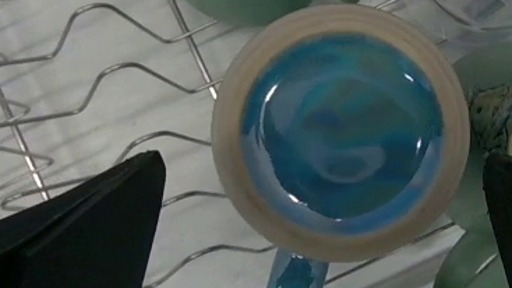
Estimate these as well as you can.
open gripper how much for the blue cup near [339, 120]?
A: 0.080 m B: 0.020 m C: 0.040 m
A

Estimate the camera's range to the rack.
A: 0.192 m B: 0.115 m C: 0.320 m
C

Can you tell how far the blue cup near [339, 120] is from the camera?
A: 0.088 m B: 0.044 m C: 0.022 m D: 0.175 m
D

